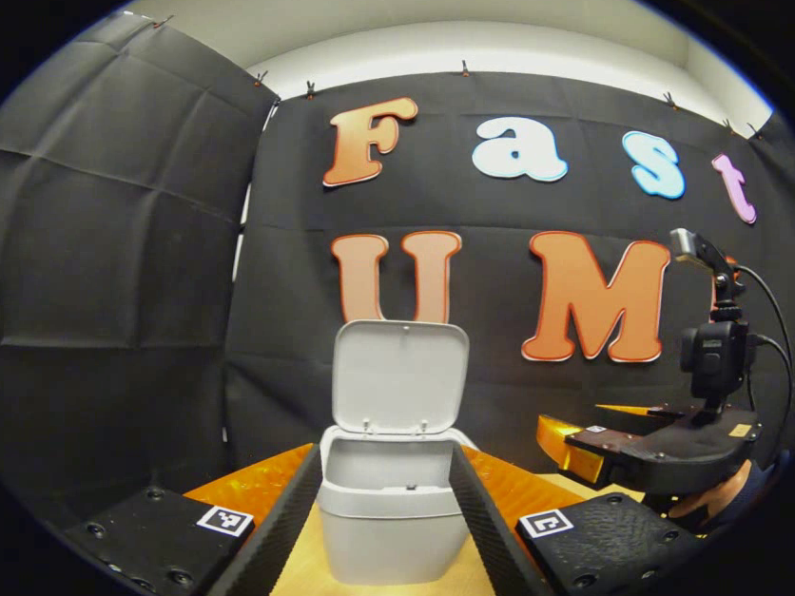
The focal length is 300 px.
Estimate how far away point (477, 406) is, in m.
0.70
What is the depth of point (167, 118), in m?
0.52
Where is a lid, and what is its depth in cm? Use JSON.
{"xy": [398, 357], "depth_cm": 48.5}
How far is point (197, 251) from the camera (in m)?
0.72
